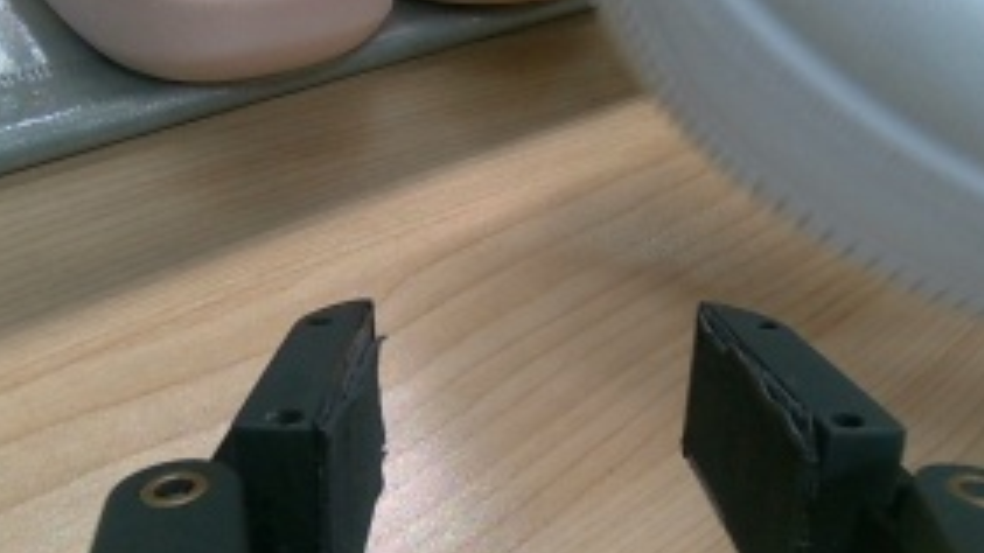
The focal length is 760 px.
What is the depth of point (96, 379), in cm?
16.2
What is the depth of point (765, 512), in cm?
9.0
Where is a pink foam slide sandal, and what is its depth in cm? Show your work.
Location: (194, 15)
Endpoints: (64, 17), (383, 17)
Apparent size = 383 - 64 = 319 px
Physical size ≈ 8.0 cm
Distance from the camera = focal length * physical size / apparent size = 760 * 8.0 / 319 = 19.1 cm
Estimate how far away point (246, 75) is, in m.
0.194
